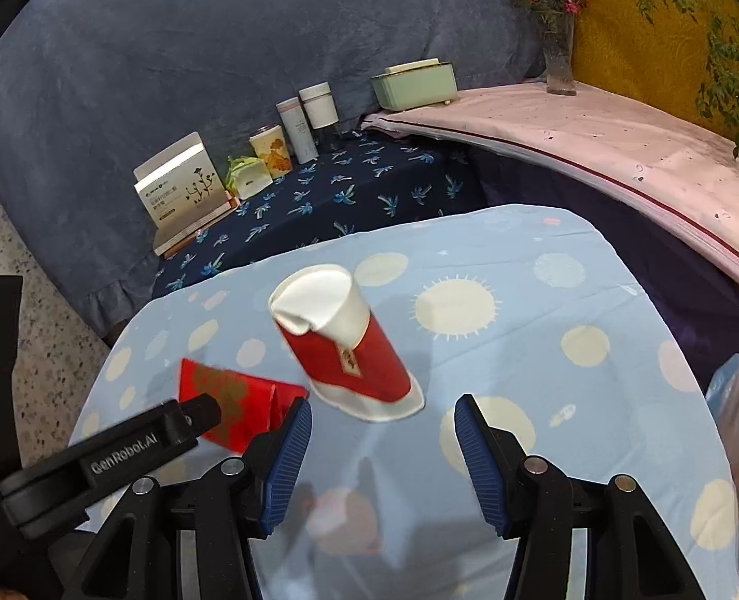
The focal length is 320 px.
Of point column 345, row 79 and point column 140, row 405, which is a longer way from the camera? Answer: That would be point column 345, row 79.
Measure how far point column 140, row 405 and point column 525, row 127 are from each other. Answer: Somewhere around 24.5 inches.
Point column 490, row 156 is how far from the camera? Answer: Estimated at 23.6 inches.
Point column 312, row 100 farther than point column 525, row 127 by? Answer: Point column 312, row 100 is farther by 13.1 inches.
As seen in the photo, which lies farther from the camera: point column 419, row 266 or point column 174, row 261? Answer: Point column 174, row 261, it's more distant.
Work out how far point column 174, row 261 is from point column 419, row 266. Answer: That's roughly 22.0 inches.
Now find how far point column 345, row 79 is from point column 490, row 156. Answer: Estimated: 18.5 inches.
